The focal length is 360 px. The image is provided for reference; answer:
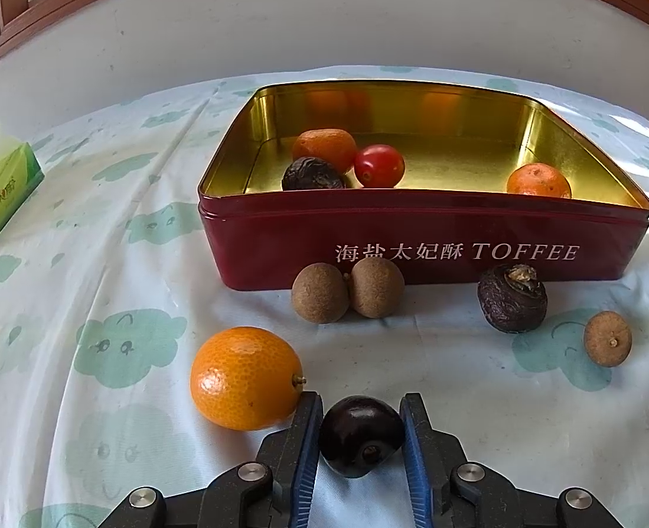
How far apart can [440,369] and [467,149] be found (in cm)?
21.3

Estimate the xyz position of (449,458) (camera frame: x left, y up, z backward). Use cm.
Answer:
(-3.2, -4.9, -8.0)

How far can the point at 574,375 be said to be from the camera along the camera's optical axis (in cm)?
12.4

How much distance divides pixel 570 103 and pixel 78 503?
0.68m

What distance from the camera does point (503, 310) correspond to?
136mm

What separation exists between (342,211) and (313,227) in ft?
0.04

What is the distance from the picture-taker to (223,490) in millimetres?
69

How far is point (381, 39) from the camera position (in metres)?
0.56

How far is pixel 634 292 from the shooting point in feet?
0.51

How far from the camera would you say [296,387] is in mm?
112

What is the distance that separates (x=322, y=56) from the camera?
580 millimetres

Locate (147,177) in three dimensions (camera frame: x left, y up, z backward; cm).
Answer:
(14.8, 7.5, -27.2)

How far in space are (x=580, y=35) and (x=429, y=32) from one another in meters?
0.33

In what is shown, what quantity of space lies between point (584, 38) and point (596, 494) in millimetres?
814

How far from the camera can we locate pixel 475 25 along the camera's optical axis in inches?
20.63

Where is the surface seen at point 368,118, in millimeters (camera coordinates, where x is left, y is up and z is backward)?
(-35, 122, -286)

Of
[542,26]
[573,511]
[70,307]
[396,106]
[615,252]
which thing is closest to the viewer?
[573,511]

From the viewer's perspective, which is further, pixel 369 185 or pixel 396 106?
pixel 396 106

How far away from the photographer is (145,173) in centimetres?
27.9

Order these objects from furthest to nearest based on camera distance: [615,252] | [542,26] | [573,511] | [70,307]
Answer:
[542,26], [70,307], [615,252], [573,511]

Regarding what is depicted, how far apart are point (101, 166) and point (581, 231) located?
1.303 feet

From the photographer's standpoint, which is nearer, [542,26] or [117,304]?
[117,304]

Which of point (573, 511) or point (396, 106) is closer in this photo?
point (573, 511)
